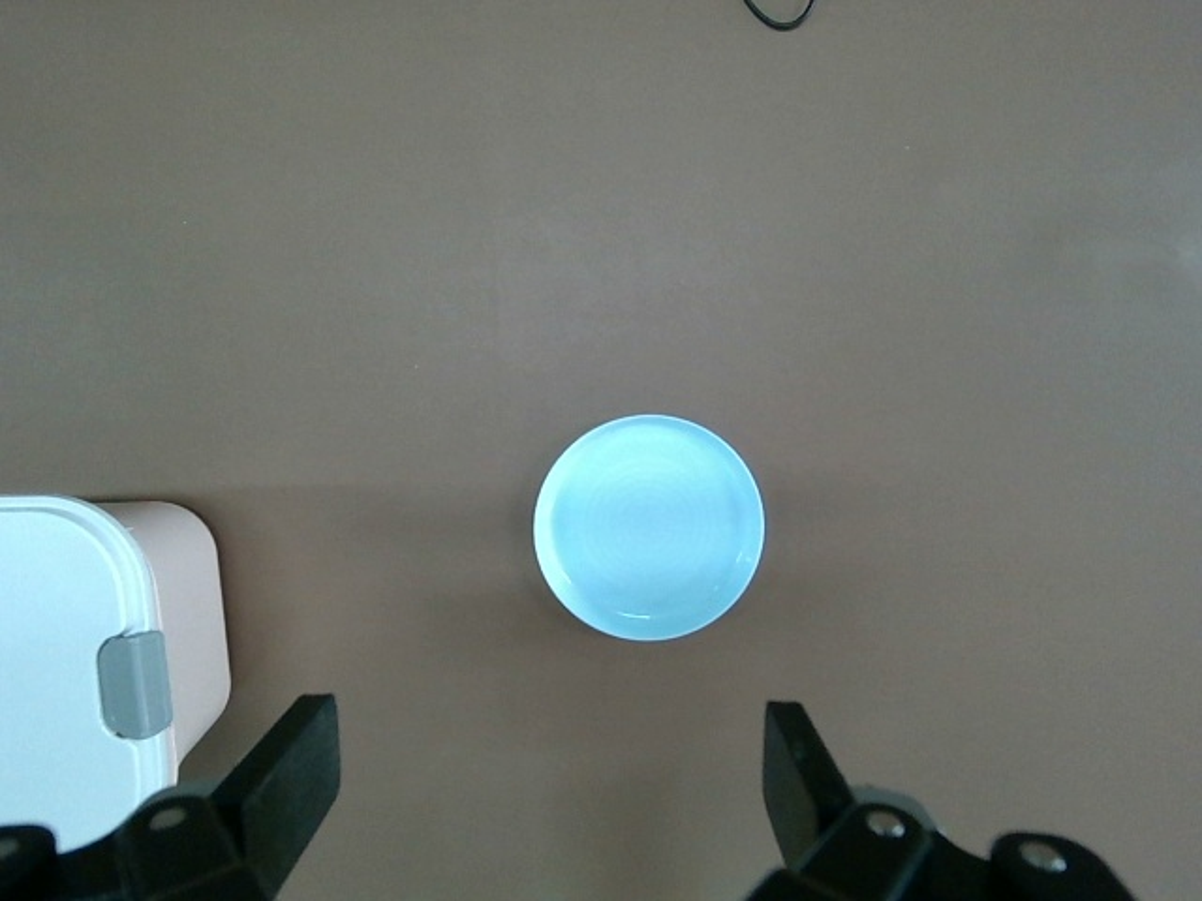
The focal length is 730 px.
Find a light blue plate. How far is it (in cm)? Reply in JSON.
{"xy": [648, 526], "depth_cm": 59.5}
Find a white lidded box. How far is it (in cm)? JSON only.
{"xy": [59, 637], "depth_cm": 43.5}
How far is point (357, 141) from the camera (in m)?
0.564
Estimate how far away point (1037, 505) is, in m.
0.601
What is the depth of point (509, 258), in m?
0.575
